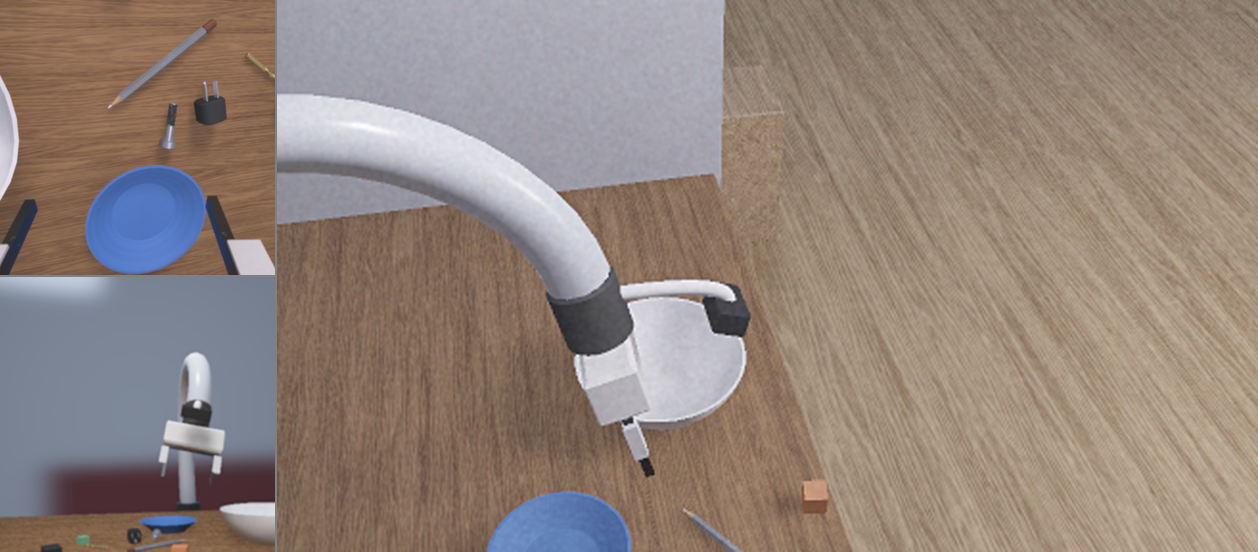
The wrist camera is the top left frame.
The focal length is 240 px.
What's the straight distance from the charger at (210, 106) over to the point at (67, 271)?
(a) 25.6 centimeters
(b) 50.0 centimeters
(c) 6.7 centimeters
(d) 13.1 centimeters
a
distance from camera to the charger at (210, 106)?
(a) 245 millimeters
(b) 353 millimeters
a
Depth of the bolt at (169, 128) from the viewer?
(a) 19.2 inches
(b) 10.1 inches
b
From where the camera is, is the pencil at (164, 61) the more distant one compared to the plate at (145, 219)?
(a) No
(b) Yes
a
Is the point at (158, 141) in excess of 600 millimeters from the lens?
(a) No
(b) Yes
a
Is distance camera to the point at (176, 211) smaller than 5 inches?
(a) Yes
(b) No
b
